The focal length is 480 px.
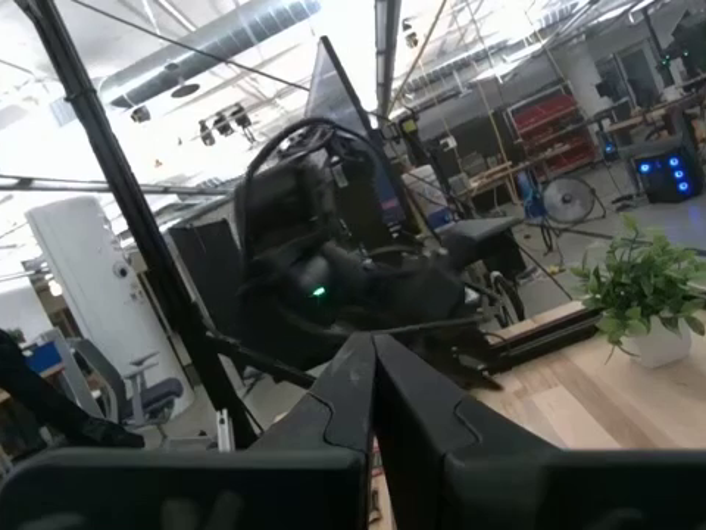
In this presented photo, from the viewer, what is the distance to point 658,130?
4119mm

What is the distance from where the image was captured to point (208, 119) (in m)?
4.365

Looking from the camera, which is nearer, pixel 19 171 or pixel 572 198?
pixel 19 171

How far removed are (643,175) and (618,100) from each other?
0.668 meters

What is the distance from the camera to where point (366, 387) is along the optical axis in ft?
0.256

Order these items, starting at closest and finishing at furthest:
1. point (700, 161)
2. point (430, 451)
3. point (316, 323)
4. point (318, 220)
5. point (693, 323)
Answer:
point (430, 451)
point (316, 323)
point (318, 220)
point (693, 323)
point (700, 161)

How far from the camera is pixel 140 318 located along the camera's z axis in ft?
12.180

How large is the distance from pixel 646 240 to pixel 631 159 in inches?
166.26

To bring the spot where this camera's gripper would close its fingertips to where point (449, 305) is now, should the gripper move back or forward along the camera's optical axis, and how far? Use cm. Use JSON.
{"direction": "forward", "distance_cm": 27.1}

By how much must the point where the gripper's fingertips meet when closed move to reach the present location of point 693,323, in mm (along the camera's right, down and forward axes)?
(370, 45, 435)

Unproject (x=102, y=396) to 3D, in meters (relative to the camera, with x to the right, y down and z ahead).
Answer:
(-1.717, 0.901, 3.159)

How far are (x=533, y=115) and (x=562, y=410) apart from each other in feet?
13.683

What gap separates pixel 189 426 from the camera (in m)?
3.385

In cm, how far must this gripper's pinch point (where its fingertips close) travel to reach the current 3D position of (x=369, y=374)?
2.6

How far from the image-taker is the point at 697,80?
3.881m

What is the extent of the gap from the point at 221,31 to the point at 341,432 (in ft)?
12.376

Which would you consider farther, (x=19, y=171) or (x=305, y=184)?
(x=19, y=171)

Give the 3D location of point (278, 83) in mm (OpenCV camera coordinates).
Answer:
(-689, -1673, 4383)

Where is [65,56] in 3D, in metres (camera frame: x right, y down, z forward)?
(-0.412, -0.298, 0.658)

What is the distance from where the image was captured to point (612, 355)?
2.184 ft

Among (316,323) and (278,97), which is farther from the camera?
(278,97)

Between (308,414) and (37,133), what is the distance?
174.44 inches

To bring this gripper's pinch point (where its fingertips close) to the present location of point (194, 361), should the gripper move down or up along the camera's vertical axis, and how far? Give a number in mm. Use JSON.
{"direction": "down", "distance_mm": 141}

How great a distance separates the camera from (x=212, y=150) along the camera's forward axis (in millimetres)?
4419

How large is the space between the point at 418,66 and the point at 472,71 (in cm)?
47.6

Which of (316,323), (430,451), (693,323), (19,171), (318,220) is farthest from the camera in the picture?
(19,171)

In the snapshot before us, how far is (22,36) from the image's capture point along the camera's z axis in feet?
9.183
